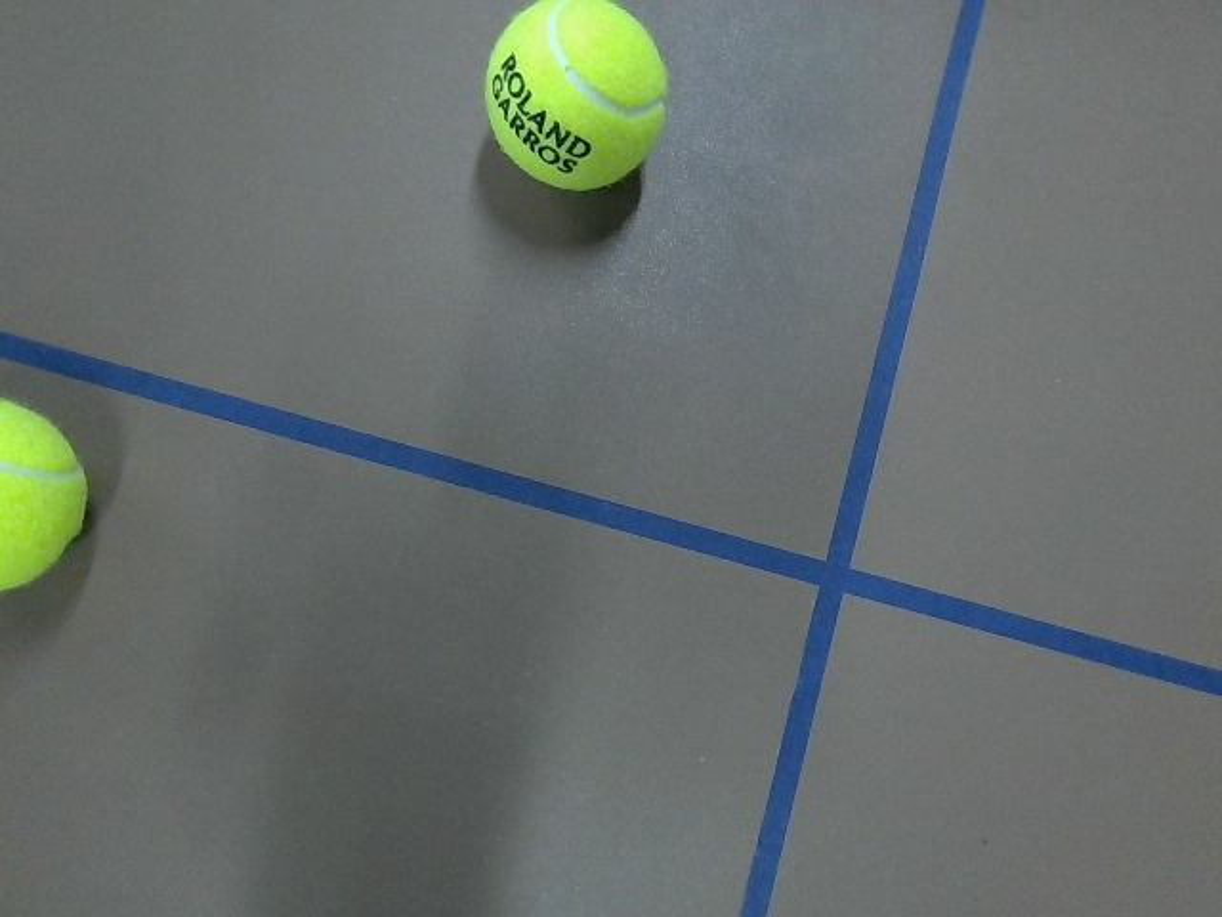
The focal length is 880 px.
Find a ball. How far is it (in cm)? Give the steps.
Location: (575, 86)
Opposite edges: (485, 95), (665, 95)
Size in the image = 665 − 485 = 180 px
Actual size ≈ 6.5 cm
Depth = focal length × actual size ÷ size in the image = 880 × 6.5 ÷ 180 = 31.8 cm
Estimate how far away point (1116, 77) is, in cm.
38.7
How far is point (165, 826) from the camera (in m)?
0.328
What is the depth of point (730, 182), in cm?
37.0
